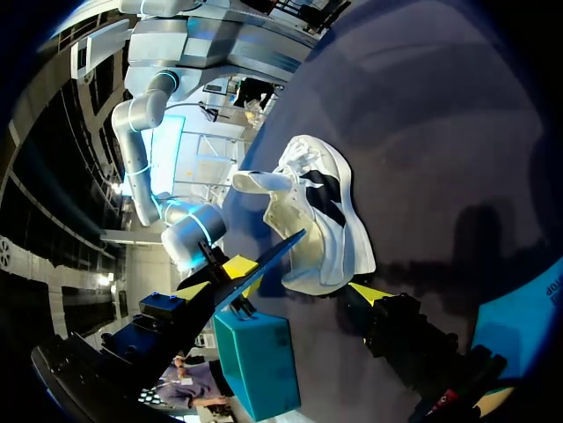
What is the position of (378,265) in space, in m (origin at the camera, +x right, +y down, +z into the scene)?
(0.136, 0.068, 0.224)

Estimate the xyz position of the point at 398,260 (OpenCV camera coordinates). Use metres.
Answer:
(0.151, 0.057, 0.199)

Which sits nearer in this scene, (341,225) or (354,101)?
(341,225)

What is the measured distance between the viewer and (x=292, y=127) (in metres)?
0.45

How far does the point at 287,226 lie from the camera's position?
0.858 feet

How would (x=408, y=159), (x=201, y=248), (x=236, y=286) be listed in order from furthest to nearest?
1. (x=201, y=248)
2. (x=408, y=159)
3. (x=236, y=286)

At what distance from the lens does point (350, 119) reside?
0.907 feet

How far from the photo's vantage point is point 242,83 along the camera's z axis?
2101 mm

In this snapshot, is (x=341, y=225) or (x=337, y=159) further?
(x=337, y=159)

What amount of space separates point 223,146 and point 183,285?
3636 millimetres

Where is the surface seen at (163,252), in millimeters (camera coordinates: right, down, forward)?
(-4276, 1339, 5761)

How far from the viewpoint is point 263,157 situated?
23.65 inches

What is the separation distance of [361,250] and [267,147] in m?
0.46

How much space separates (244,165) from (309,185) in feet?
1.91

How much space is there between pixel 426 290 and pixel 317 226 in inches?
6.37

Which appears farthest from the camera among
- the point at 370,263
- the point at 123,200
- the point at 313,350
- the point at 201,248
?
the point at 123,200

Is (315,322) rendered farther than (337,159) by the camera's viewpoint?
Yes

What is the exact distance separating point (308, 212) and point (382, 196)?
0.11 m

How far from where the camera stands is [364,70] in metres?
0.23

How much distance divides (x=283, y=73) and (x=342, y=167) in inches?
29.03

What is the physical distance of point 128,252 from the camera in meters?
5.11

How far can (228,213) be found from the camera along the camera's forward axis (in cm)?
100.2

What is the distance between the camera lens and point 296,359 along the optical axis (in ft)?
1.18
